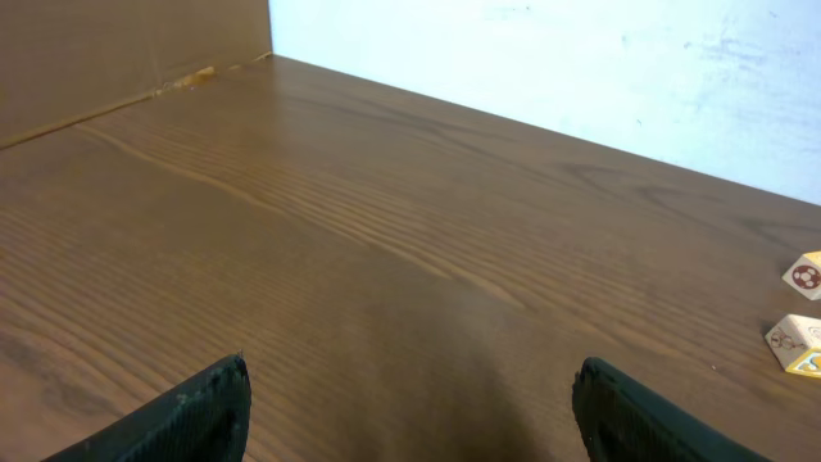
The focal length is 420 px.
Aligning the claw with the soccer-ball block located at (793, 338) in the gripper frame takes 273 mm to the right and 127 mm down.
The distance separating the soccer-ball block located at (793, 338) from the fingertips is 342 mm.
